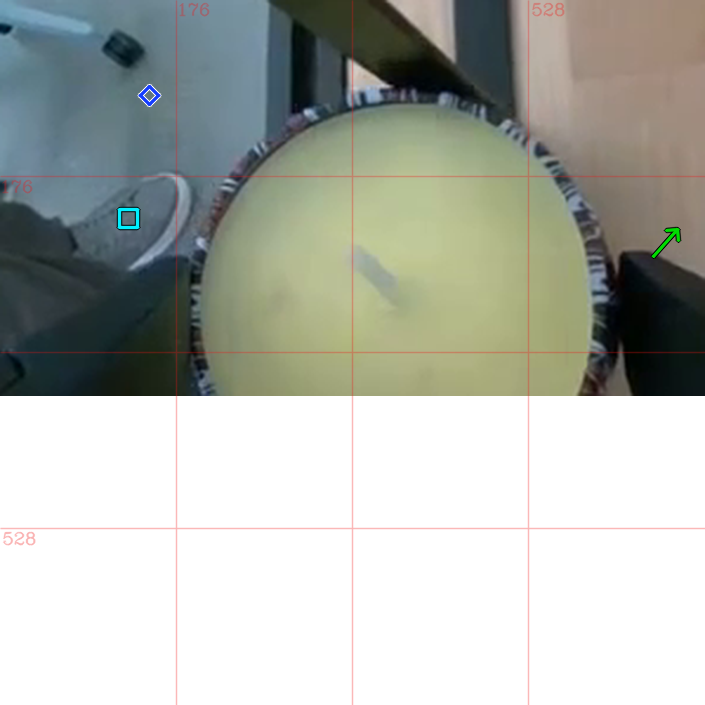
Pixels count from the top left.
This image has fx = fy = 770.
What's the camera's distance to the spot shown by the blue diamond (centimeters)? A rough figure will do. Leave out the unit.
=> 116
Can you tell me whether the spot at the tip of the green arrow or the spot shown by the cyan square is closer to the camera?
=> spot at the tip of the green arrow
